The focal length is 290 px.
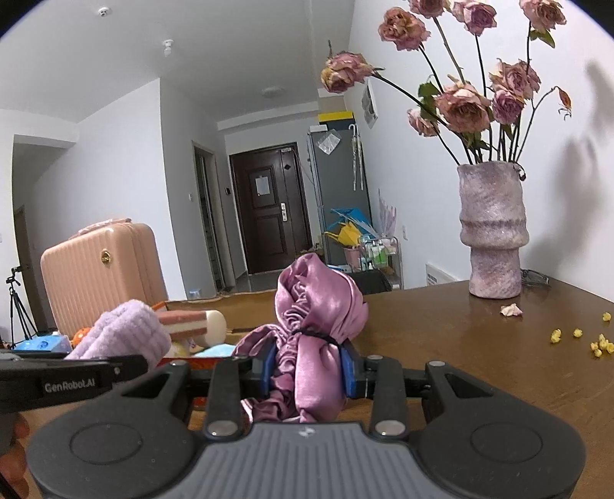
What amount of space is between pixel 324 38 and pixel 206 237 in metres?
2.720

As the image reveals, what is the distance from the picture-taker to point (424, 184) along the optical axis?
1265 mm

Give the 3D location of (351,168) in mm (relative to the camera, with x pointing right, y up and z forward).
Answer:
(451, 1133, 2811)

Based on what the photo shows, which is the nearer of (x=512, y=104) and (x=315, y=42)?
(x=512, y=104)

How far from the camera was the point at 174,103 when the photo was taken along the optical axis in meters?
2.576

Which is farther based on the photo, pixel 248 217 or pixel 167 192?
pixel 248 217

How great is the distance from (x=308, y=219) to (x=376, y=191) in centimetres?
230.2

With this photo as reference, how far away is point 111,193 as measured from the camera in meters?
2.464

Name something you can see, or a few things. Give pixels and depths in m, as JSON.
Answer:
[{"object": "brown table", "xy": [480, 357], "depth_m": 0.281}, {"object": "towel roll", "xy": [123, 334], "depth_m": 0.178}, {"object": "bundled purple satin cloth", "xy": [315, 326], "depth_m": 0.126}]

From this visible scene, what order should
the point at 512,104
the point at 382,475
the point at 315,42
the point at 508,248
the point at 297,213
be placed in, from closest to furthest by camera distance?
the point at 382,475
the point at 512,104
the point at 508,248
the point at 315,42
the point at 297,213

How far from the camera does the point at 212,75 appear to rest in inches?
98.10

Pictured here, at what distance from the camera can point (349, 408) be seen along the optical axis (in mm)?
250

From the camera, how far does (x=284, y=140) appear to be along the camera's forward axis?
170.65 inches

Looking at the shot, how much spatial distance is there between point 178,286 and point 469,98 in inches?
114.31

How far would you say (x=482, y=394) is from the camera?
6.6cm

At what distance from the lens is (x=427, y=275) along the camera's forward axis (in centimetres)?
138.9

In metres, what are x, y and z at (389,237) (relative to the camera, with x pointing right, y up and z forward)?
(0.645, 0.316, 2.186)

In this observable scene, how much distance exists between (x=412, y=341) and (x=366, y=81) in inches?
86.56
